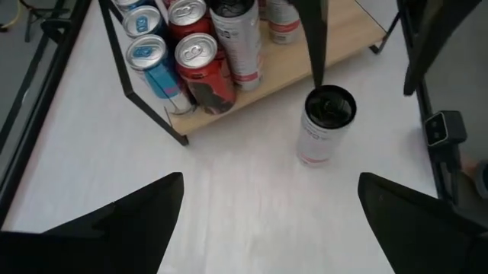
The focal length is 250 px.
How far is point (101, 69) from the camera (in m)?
0.535
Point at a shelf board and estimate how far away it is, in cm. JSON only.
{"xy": [354, 30], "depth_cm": 43.3}
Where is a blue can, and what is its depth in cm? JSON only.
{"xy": [149, 58], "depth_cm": 29.7}
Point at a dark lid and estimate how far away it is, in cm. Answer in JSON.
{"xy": [331, 109], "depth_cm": 27.2}
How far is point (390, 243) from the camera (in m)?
0.086
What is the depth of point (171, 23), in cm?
32.8
